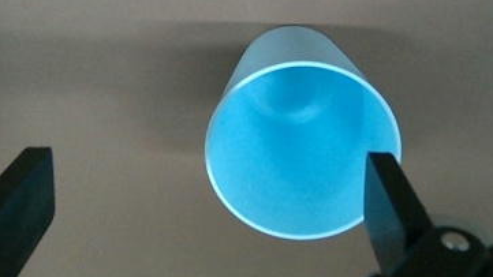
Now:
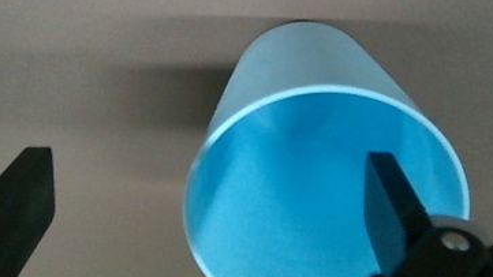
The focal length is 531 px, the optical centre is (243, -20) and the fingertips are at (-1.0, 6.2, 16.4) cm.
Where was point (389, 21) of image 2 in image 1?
[362, 26]
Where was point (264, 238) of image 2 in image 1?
[261, 181]
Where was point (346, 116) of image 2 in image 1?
[325, 100]
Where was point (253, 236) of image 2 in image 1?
[253, 179]
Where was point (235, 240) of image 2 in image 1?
[240, 180]
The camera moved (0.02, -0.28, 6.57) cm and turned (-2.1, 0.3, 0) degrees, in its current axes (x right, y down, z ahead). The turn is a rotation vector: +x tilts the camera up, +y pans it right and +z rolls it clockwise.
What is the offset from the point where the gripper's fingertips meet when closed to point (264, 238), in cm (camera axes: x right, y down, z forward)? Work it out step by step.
In image 1: (261, 181)
Lens distortion: small
With the camera's turn undone = (261, 181) rotated by (2.1, -0.3, 0) degrees = (258, 159)
Disparity in y = 159 − 238 = -79 px
Pixels from centre = 159 − (-20) = 179 px
Depth = (focal length × move down − pixels from centre × move ahead) / disparity = (531 × (-0.28) − 179 × 6.57) / (-79) = (-148.68 − 1176.03) / (-79) = -1324.71 / (-79) = 16.8 cm
Right of the camera = (x − centre x) × depth / focal length = (264 − 243) × 16.8 / 531 = 0.7 cm
Down from the camera = (y − centre y) × depth / focal length = (238 − (-20)) × 16.8 / 531 = 8.2 cm
Offset = (right, down, depth) − fingertips = (0.7, 8.2, 16.8) − (-1.0, 6.2, 16.4) = (1.7, 2.0, 0.4) cm
Between the fingers? no
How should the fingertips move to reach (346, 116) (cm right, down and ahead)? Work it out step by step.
In image 1: (325, 100)
Lens distortion: small
With the camera's turn undone = (325, 100) rotated by (2.1, -0.3, 0) degrees = (322, 80)
Disparity in y = 80 − 116 = -36 px
Pixels from centre = 80 − (-20) = 100 px
Depth = (focal length × move down − pixels from centre × move ahead) / disparity = (531 × (-0.28) − 100 × 6.57) / (-36) = (-148.68 − 657) / (-36) = -805.68 / (-36) = 22.4 cm
Right of the camera = (x − centre x) × depth / focal length = (346 − 243) × 22.4 / 531 = 4.3 cm
Down from the camera = (y − centre y) × depth / focal length = (116 − (-20)) × 22.4 / 531 = 5.7 cm
Offset = (right, down, depth) − fingertips = (4.3, 5.7, 22.4) − (-1.0, 6.2, 16.4) = (5.3, -0.5, 6.0) cm
Between the fingers? no
